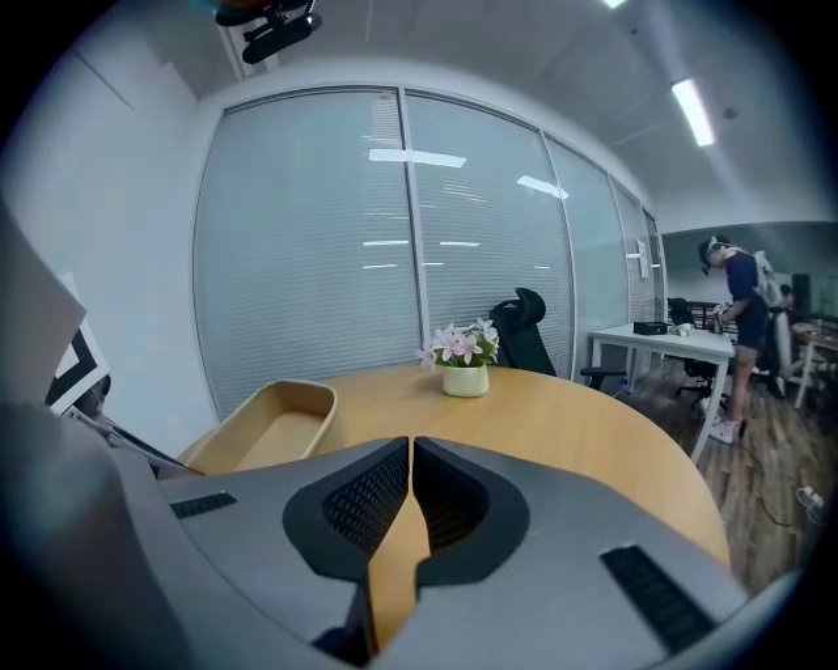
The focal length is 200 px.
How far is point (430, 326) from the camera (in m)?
0.897
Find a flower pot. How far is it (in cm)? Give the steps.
Position in the image: (464, 382)
Opposite edges: (442, 382), (487, 381)
Span in pixels = sqrt((487 - 442)^2 + (382 - 381)^2) = 45 px
Actual span ≈ 11.6 cm
Depth = focal length * actual span / span in pixels = 200 * 11.6 / 45 = 51.6 cm
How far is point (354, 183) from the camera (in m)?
0.738
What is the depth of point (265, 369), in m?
0.750
